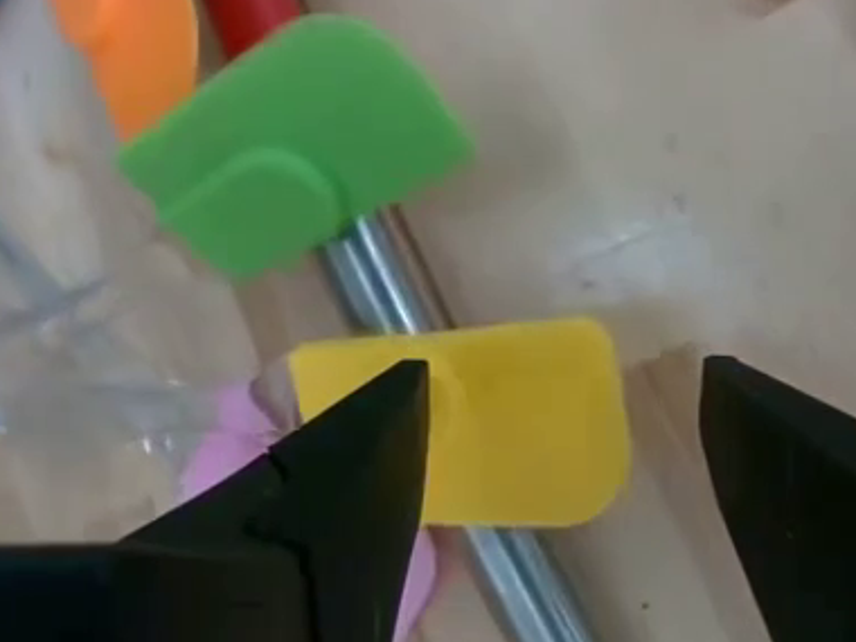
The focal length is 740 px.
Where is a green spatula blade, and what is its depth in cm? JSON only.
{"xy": [293, 143], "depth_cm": 11.2}
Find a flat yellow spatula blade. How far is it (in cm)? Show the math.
Position in the image: (465, 420)
Edges: (453, 332), (471, 523)
Apparent span = √((471 - 453)² + (523 - 332)²) = 192 px
Physical span ≈ 3.2 cm
Distance = focal length × physical span / apparent span = 740 × 3.2 / 192 = 12.3 cm
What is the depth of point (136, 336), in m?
0.175
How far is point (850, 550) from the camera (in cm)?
6.8
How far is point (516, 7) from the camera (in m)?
0.140
